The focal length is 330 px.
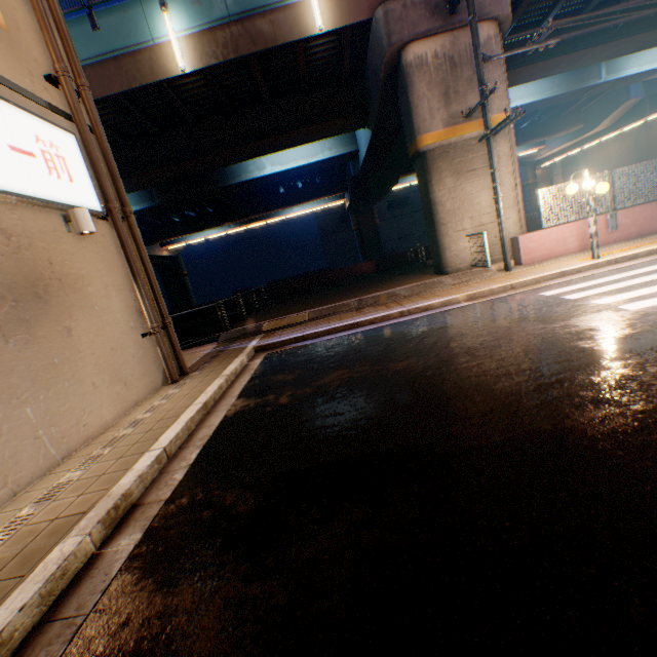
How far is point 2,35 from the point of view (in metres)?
5.40

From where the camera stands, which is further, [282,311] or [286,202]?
[286,202]

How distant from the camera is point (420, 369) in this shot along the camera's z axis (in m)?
5.21

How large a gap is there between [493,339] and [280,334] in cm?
616

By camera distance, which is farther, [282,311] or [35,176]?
[282,311]

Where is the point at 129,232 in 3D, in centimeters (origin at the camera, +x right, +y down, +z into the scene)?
(-460, -222, 761)

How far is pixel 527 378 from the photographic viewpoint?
4.07 meters

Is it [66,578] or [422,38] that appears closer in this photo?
[66,578]

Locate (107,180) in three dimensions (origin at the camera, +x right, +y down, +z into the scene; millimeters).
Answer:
(-4456, -2988, 6617)

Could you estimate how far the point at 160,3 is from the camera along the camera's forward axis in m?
11.2

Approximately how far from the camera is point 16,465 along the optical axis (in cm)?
403

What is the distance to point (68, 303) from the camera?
17.7 feet

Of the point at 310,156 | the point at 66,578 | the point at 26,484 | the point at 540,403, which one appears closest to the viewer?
the point at 66,578

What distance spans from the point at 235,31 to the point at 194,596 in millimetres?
15394

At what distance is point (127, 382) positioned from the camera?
6.32 m

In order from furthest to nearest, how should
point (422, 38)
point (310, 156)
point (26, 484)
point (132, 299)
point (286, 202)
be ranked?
point (286, 202), point (310, 156), point (422, 38), point (132, 299), point (26, 484)

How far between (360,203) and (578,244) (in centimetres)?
2808

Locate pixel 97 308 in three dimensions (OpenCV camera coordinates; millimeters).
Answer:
(-4228, -366, 6000)

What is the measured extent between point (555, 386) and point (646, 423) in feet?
3.09

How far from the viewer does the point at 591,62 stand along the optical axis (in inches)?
630

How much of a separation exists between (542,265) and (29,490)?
41.9 feet

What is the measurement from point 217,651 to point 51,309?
5267 mm

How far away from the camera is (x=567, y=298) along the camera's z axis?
6.95 metres
